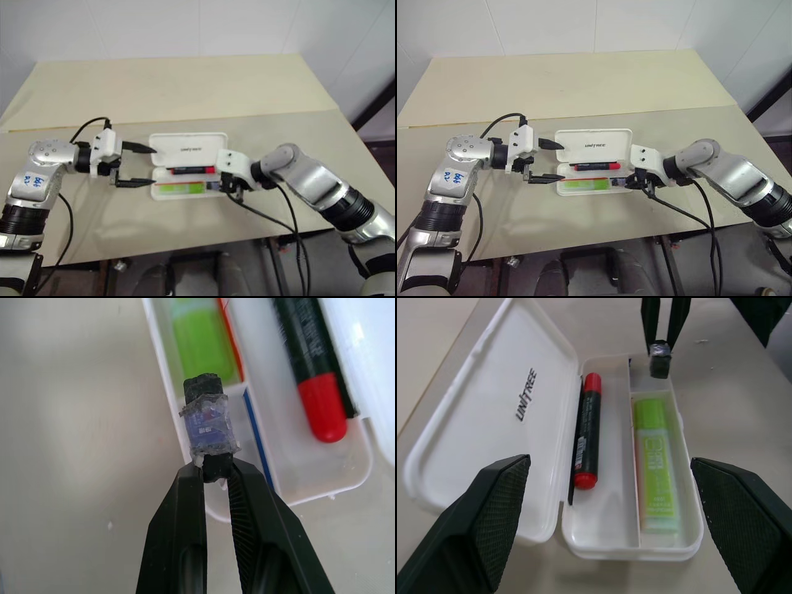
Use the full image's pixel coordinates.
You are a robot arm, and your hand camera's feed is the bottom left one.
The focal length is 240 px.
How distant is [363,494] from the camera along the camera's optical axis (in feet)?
0.437

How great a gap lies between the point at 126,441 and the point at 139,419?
0.048 ft

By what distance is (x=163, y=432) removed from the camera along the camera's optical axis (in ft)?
0.450

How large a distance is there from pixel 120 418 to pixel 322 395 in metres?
0.109

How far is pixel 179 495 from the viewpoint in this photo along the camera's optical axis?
0.235 ft

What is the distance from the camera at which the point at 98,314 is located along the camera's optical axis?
0.144 metres

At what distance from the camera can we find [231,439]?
9.1 cm

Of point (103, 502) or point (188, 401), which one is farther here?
point (103, 502)

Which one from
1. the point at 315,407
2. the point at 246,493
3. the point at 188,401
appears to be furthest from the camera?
the point at 315,407

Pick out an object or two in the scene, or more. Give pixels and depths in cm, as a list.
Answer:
- small dark stubby cylinder [209,419]: 9.1 cm

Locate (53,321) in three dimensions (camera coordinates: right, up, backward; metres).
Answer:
(-0.083, 0.074, -0.142)

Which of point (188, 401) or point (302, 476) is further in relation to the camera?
point (302, 476)

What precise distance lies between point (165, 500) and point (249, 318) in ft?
0.390

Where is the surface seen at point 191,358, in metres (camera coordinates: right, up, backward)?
(-0.002, 0.046, -0.129)

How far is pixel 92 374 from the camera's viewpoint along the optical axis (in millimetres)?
140

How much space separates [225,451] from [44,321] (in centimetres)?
13.6

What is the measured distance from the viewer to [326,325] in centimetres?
12.5

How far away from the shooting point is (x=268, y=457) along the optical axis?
0.129 m
